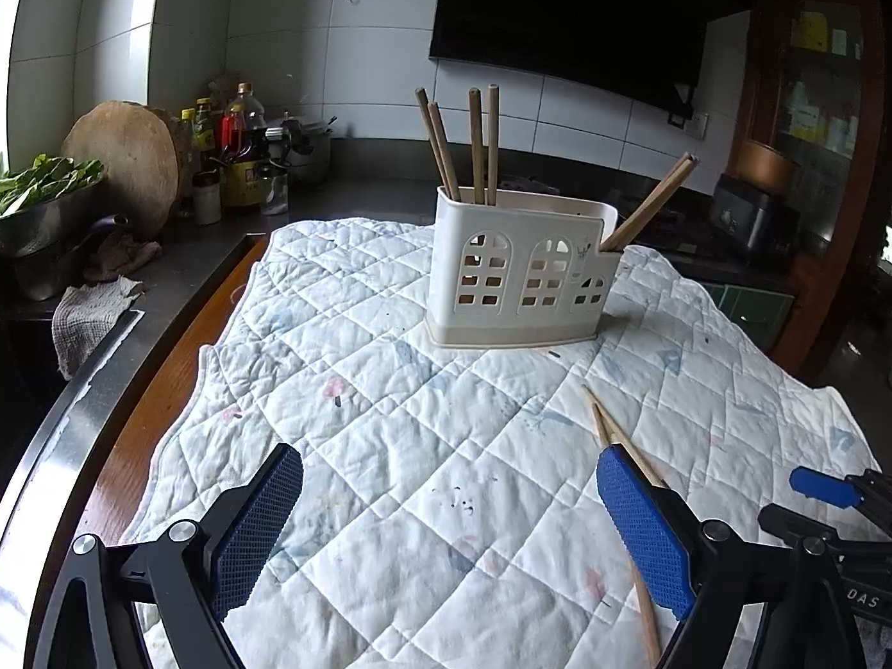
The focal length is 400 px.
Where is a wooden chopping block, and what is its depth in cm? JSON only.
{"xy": [137, 143], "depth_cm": 45.6}
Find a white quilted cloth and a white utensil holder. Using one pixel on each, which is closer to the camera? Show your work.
White quilted cloth: at (444, 598), depth ≈ 18.4 cm
White utensil holder: at (522, 273), depth ≈ 34.6 cm
Compare the depths: 18.4 < 34.6
Answer: white quilted cloth
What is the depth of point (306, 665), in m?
0.138
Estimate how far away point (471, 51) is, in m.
0.871
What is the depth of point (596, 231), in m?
0.338
